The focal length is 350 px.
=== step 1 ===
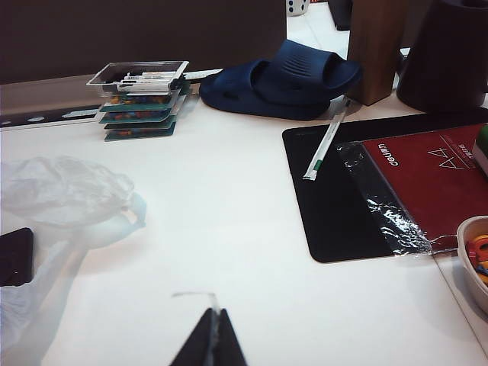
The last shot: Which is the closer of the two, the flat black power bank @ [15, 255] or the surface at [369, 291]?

The surface at [369, 291].

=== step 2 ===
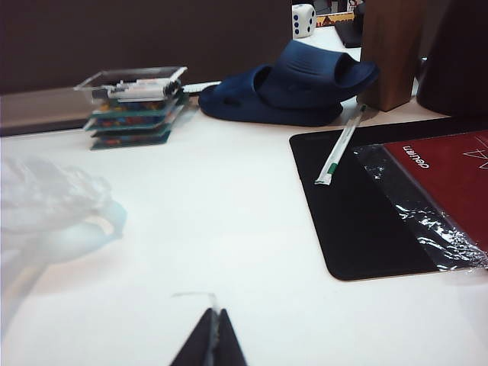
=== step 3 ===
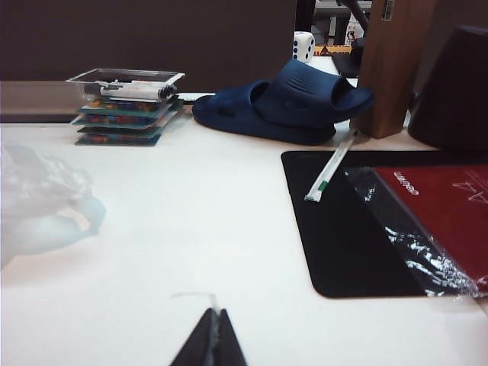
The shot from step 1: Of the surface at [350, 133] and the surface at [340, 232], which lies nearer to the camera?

The surface at [340, 232].

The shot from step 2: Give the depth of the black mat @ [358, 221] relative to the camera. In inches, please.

About 14.3 inches.

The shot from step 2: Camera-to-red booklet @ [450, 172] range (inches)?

About 16.2 inches.

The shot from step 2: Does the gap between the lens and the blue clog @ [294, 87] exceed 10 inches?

Yes.

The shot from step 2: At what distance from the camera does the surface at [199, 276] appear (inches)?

About 12.9 inches.

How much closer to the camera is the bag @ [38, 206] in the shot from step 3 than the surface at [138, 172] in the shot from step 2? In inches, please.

7.5 inches.

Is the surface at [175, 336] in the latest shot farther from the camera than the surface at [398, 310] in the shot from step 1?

No.

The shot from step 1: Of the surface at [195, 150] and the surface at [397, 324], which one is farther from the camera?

The surface at [195, 150].

